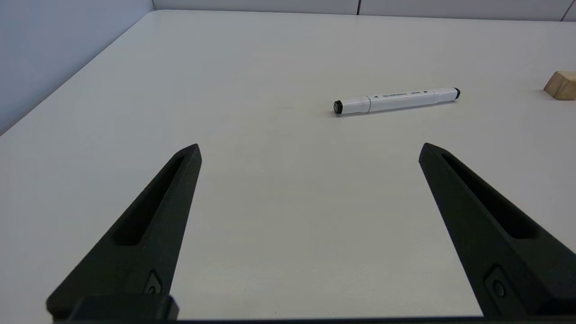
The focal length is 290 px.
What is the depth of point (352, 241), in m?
0.196
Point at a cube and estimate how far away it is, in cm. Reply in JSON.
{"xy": [560, 84], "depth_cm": 34.0}
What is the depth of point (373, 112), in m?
0.315
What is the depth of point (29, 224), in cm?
20.0
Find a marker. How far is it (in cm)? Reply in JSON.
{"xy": [395, 100], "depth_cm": 31.3}
